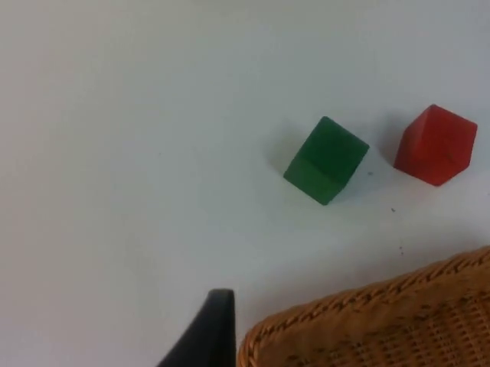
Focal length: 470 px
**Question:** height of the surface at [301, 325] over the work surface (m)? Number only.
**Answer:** 0.062

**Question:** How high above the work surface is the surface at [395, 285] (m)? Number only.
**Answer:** 0.064

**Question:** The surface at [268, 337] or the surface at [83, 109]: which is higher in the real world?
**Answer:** surface at [268, 337]

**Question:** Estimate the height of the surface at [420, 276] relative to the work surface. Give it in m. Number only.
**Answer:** 0.063

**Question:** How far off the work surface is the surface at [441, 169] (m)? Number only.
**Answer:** 0.034

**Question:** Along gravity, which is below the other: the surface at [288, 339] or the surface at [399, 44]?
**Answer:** surface at [399, 44]

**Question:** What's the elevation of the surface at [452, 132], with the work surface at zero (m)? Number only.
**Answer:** 0.049

